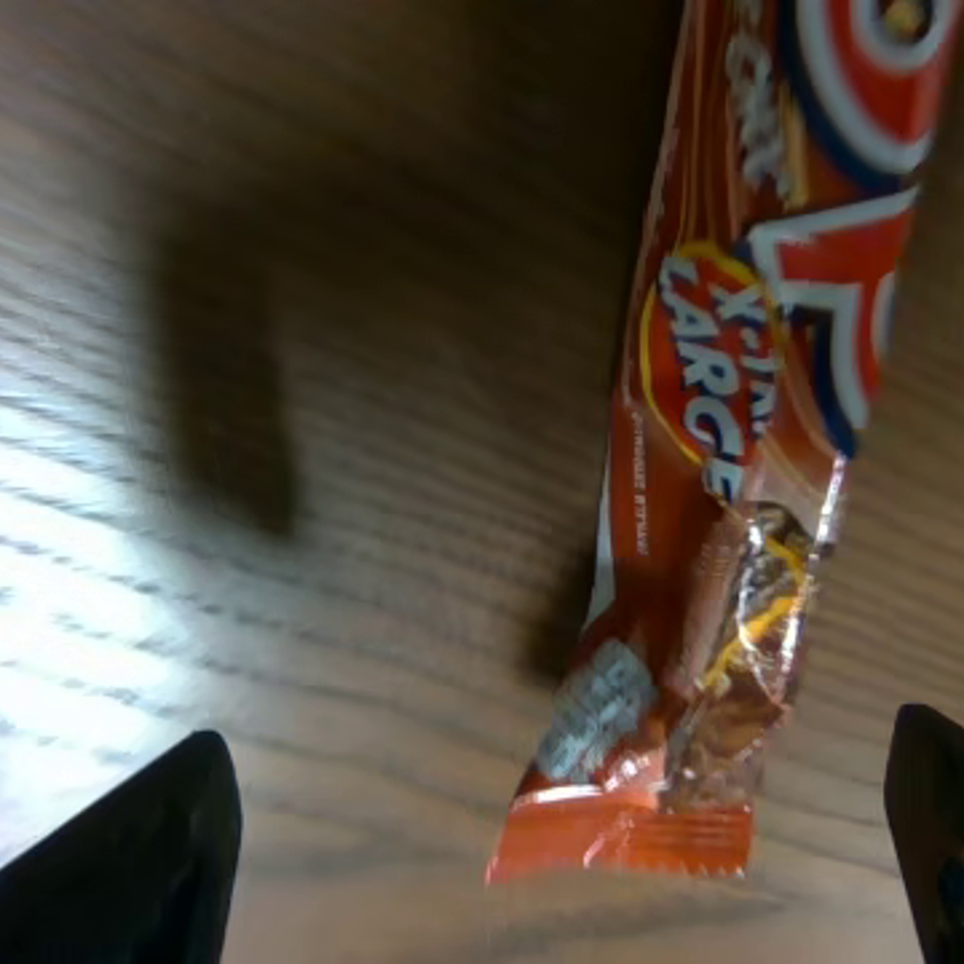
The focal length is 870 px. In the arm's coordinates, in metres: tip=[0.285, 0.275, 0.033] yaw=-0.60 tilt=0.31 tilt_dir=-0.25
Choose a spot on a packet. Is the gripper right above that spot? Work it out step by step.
Packet: at (810, 76)
Going straight down, the gripper lands at: (464, 617)
Offset right in the picture ≈ 0.030 m
Offset up in the picture ≈ 0.074 m
Picture right, in the arm's axes = (cos(yaw), sin(yaw)) = (cos(-0.60), sin(-0.60)) = (0.825, -0.565)
Picture up, in the arm's axes = (-sin(yaw), cos(yaw)) = (0.565, 0.825)
Move = offset right · picture right + offset up · picture up = 0.030 · (0.825, -0.565) + 0.074 · (0.565, 0.825) = (0.067, 0.044) m
Target = tip + move = (0.285, 0.275) + (0.067, 0.044) = (0.352, 0.319) m
Distance to move = √(0.067² + 0.044²) = 0.080 m
Lined up (within 0.02 m)? 0.080 ≥ 0.02, so no
